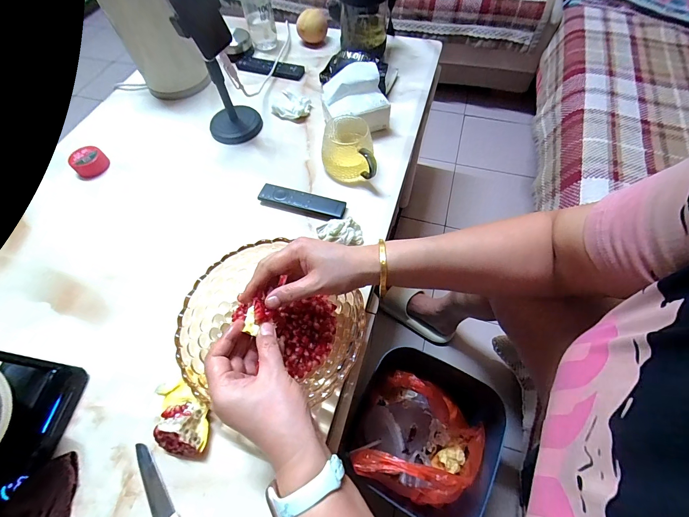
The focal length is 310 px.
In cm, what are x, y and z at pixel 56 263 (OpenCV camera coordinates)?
(-48.7, 0.9, 52.8)

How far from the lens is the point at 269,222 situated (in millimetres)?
575

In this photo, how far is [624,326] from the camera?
0.252m

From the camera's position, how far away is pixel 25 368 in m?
0.387

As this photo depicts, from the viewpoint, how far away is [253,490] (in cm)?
36.3

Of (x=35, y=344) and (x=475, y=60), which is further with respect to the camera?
(x=475, y=60)

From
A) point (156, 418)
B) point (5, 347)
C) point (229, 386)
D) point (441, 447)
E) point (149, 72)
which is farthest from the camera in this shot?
point (149, 72)

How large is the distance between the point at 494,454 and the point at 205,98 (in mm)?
911

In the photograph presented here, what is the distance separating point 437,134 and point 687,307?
119.9cm

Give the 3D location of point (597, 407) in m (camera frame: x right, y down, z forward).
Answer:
(0.182, 0.107, 0.225)

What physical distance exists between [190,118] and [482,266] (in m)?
0.695

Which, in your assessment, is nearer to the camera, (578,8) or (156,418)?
(156,418)

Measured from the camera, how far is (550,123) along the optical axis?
87.9 cm

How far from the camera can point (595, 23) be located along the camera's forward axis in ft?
3.272

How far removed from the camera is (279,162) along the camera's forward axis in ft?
2.019

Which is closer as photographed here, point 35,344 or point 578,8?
point 35,344

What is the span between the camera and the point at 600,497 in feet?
0.630

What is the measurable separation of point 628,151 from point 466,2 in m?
0.782

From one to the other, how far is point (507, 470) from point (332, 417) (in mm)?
564

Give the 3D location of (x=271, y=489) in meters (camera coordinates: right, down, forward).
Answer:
(-0.060, 0.190, 0.257)

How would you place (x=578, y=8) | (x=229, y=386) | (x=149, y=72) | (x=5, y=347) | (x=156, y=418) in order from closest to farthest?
(x=229, y=386)
(x=156, y=418)
(x=5, y=347)
(x=149, y=72)
(x=578, y=8)

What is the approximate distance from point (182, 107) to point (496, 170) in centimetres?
107.7

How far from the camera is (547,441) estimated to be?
26.0 cm
